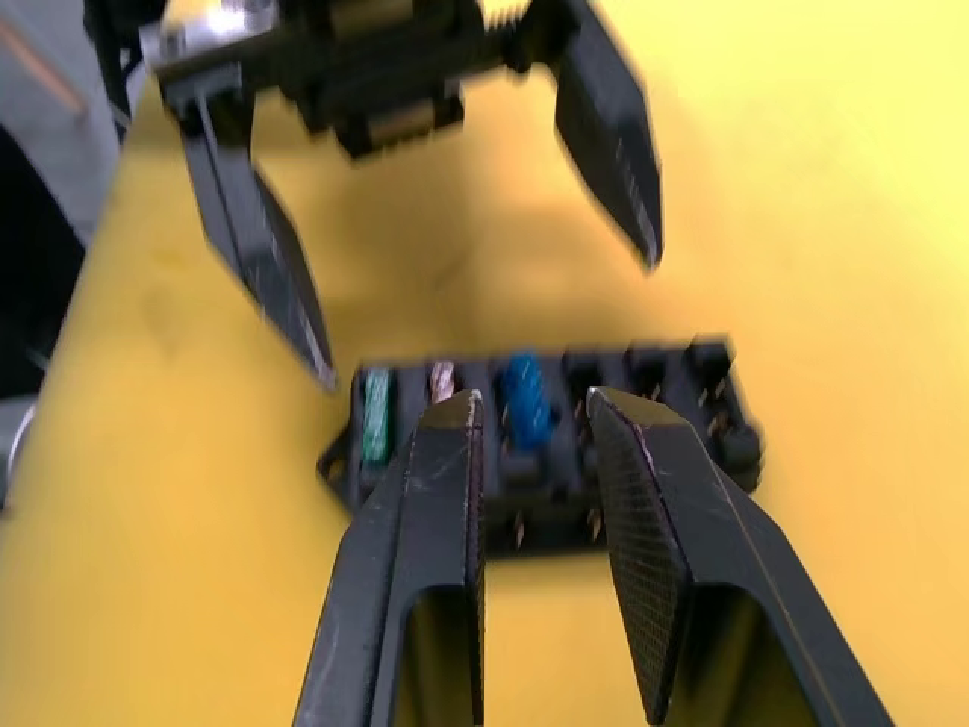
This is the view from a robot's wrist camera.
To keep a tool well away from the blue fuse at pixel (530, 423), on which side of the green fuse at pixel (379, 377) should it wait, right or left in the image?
left

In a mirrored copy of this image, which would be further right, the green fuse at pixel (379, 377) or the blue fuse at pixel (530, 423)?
the green fuse

